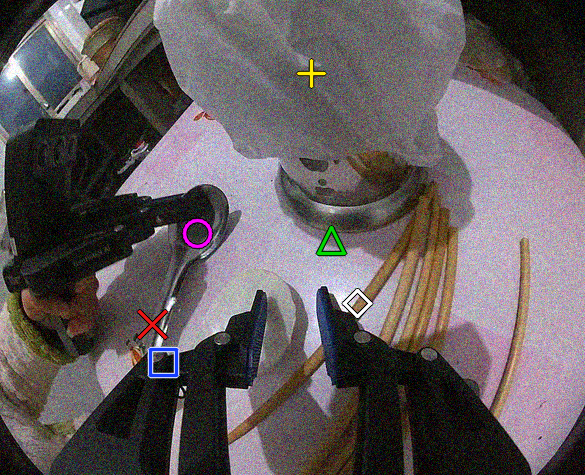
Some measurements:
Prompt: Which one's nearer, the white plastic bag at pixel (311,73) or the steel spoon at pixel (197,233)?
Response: the white plastic bag

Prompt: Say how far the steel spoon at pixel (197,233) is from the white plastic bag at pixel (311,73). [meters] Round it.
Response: 0.15 meters

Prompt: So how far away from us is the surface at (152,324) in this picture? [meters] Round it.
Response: 0.15 meters

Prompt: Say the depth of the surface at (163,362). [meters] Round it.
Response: 0.06 meters

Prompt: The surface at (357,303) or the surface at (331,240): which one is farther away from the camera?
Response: the surface at (331,240)

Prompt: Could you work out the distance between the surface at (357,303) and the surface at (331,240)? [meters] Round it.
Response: 0.04 meters

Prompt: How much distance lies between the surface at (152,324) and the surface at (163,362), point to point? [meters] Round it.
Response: 0.12 meters

